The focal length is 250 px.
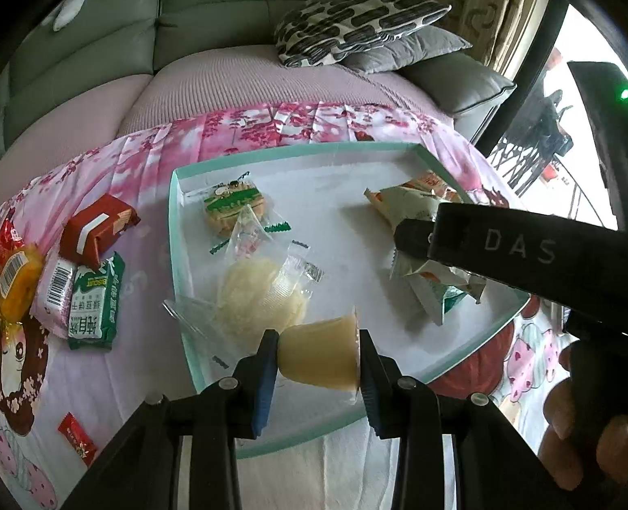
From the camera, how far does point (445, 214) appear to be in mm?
63

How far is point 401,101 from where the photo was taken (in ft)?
1.503

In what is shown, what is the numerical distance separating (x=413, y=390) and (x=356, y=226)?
0.164m

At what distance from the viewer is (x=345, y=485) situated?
0.109 metres

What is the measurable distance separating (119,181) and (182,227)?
130 millimetres

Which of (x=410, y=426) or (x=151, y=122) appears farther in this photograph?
(x=151, y=122)

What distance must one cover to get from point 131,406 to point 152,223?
6.11 inches

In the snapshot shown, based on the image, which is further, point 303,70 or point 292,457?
point 303,70

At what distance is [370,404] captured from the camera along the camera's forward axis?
7.6 cm

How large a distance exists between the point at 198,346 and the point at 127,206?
15.0cm

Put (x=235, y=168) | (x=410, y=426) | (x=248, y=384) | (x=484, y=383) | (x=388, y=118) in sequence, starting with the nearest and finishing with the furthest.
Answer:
1. (x=410, y=426)
2. (x=248, y=384)
3. (x=484, y=383)
4. (x=235, y=168)
5. (x=388, y=118)

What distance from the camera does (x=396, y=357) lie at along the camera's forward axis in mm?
162

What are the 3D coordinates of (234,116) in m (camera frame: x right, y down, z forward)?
(-0.110, -0.196, 0.300)

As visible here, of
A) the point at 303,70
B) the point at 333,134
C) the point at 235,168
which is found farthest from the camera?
the point at 303,70

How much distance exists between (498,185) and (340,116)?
28.6 cm

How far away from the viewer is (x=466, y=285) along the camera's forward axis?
0.128m

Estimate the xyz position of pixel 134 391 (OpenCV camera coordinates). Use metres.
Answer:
(-0.124, 0.091, 0.120)

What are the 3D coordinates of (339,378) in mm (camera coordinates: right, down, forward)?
(10, 50, 93)

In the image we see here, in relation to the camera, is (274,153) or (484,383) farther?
(274,153)

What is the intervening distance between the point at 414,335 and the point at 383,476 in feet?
0.357

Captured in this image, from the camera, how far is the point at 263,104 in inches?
12.96

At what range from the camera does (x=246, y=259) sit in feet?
0.470

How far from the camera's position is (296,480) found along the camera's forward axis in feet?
0.355
